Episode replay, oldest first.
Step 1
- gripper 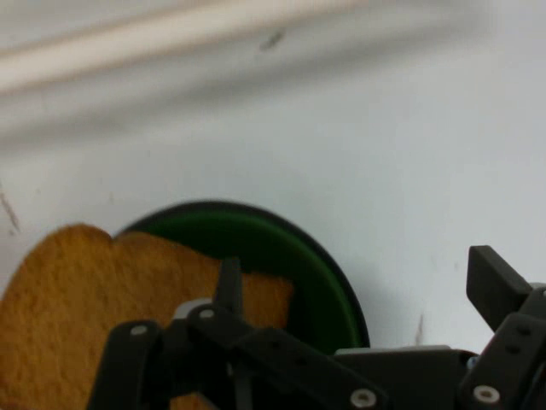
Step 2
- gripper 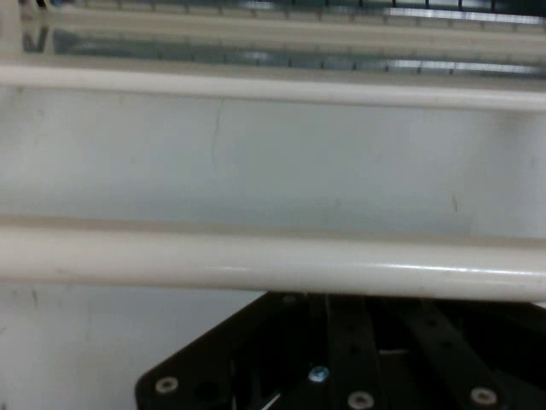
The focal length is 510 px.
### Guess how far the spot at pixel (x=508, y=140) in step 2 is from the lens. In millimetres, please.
288 mm

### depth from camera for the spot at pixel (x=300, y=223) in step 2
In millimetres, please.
292 mm

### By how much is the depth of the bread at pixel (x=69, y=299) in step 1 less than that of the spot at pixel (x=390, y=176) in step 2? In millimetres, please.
56 mm

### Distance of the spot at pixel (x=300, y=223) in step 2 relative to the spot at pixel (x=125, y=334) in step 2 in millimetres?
111 mm

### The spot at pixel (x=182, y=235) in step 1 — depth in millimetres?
267 mm

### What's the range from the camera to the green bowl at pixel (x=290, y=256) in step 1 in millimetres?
269 mm

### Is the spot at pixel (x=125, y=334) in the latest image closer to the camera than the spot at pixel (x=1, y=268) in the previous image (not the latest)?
Yep

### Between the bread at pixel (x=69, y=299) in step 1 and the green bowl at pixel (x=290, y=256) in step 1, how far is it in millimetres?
107 mm

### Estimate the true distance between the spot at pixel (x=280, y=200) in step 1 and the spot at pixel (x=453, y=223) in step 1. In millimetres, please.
102 mm

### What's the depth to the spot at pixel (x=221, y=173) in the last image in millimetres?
304 mm

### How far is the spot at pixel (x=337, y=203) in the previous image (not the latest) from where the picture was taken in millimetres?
307 mm

